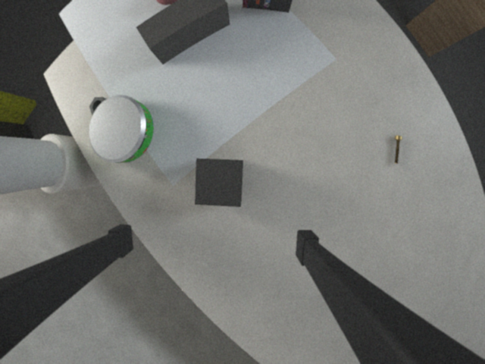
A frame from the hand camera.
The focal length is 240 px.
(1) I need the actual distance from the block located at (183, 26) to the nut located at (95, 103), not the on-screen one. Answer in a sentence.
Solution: The distance is about 0.161m.
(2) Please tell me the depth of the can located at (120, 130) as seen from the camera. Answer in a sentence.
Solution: It's 0.255m away.
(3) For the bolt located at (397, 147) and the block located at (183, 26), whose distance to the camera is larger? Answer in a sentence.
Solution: My answer is the bolt.
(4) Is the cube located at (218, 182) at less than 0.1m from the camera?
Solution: no
